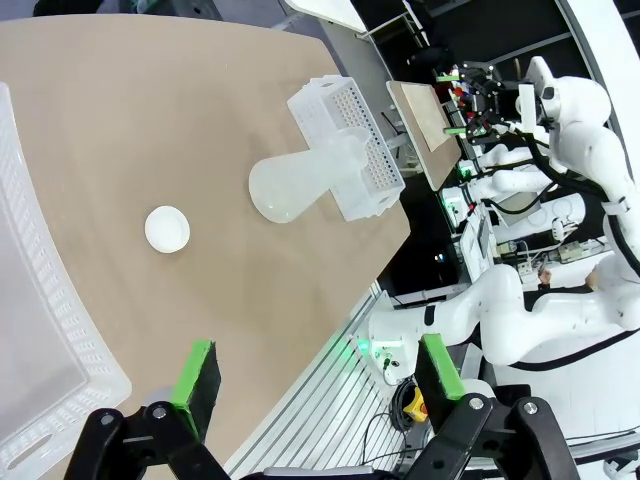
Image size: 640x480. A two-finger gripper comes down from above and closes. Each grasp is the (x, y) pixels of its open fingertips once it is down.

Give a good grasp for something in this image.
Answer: [[335, 131], [342, 185]]

